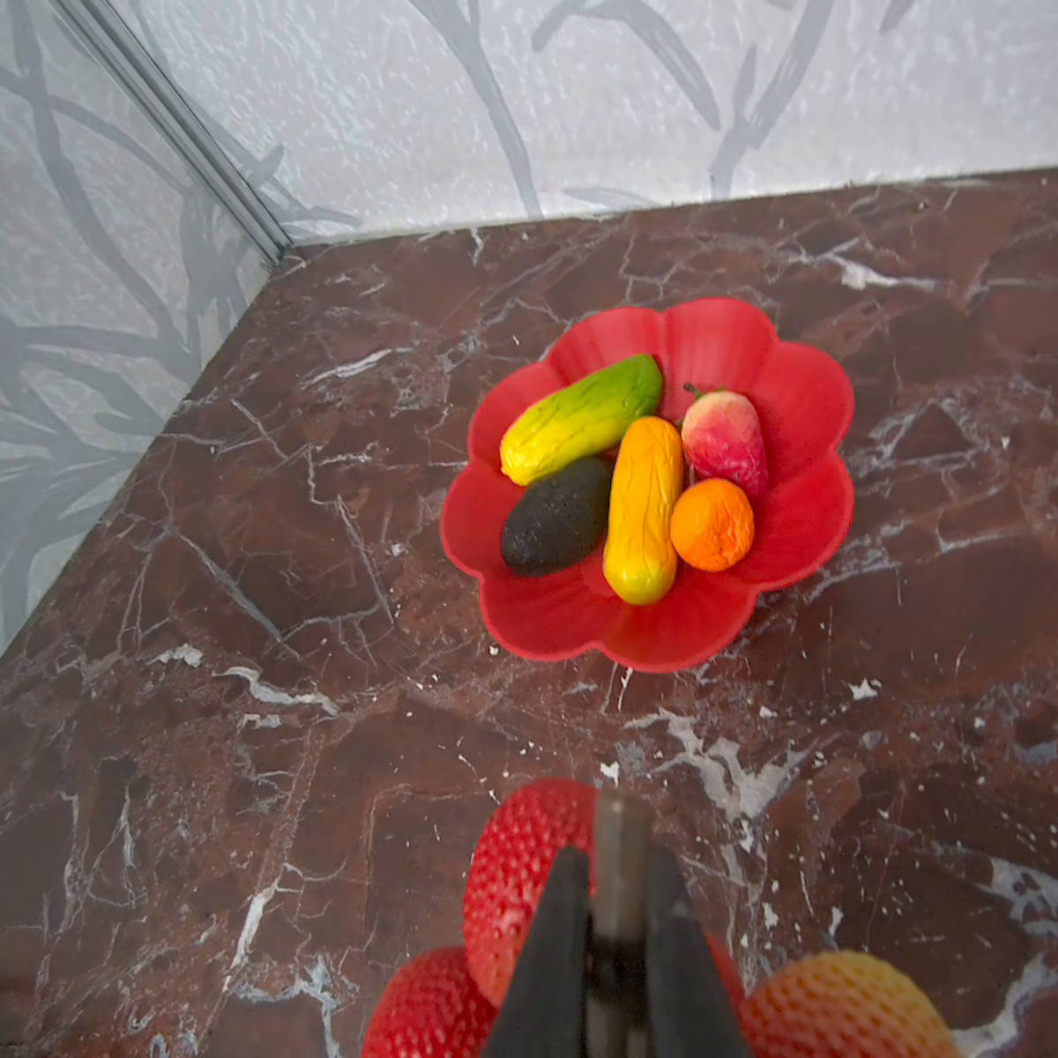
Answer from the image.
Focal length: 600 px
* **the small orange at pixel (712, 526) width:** 5 centimetres.
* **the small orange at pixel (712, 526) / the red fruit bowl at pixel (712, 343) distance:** 14 centimetres.
